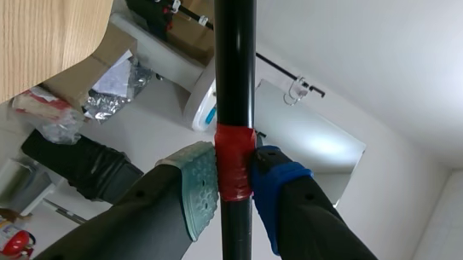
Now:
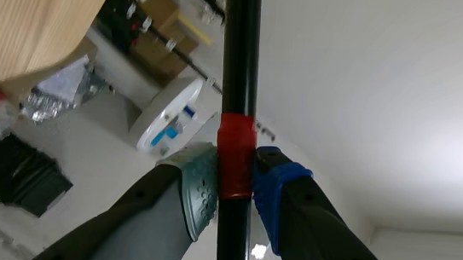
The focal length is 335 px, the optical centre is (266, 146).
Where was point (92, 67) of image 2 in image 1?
[136, 60]
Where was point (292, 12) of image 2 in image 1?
out of view
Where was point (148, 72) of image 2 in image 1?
[189, 54]
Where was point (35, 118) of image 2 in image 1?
[98, 117]
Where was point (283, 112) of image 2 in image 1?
[329, 67]
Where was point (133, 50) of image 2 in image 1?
[170, 35]
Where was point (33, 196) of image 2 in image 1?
[112, 189]
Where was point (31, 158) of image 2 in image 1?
[102, 155]
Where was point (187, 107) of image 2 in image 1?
hidden
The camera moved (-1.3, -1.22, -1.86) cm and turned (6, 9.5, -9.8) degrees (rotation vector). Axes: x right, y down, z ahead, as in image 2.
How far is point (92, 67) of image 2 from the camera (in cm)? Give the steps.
In image 1: (136, 60)
Lens distortion: small
Corrected for the turn = (136, 60) rotated by (-6, -9.5, 9.8) degrees = (87, 65)
Parallax in x = 87 - 92 = -5 px, too small to triangulate
Depth: about 191.9 cm
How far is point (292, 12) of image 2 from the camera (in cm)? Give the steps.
In image 1: out of view, so can't triangulate
Depth: about 156.3 cm
